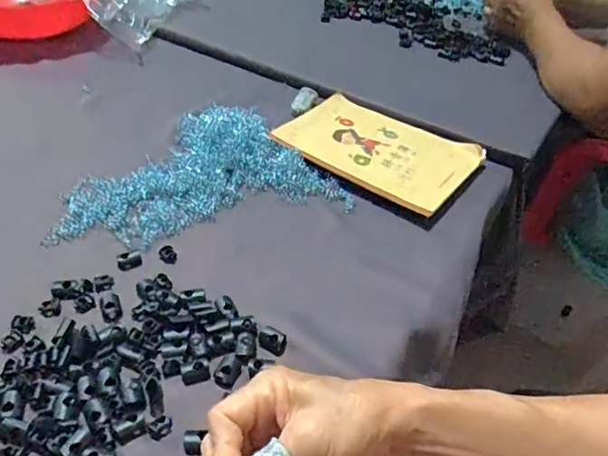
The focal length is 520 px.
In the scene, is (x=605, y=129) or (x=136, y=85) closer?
(x=605, y=129)

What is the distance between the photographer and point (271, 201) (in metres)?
0.533

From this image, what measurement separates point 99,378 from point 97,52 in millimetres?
558

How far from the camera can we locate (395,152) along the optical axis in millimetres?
592

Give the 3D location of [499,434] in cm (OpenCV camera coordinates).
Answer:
(11.4, 12.0, 30.1)

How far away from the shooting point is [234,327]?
402 millimetres

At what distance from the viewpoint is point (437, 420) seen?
0.977ft

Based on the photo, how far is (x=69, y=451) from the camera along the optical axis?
0.322m

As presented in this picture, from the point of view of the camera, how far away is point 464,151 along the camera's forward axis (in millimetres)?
591

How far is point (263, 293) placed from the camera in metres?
0.431

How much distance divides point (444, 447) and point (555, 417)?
0.069m

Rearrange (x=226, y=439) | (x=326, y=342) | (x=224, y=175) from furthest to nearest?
(x=224, y=175), (x=326, y=342), (x=226, y=439)

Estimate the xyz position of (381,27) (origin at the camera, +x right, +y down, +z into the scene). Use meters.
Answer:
(0.138, -0.357, 0.921)

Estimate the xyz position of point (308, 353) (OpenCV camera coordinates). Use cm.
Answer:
(0.4, 9.6, 39.5)

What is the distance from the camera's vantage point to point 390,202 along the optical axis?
52.8 cm

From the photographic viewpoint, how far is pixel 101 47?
0.758 metres

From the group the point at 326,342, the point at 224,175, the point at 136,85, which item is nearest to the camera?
the point at 326,342

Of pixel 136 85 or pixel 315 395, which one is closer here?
pixel 315 395

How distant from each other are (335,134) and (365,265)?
0.674 ft

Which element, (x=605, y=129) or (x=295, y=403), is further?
(x=605, y=129)

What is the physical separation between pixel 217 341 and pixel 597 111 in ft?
1.885

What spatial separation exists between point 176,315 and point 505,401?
9.55 inches

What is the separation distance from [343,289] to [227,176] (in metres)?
0.182
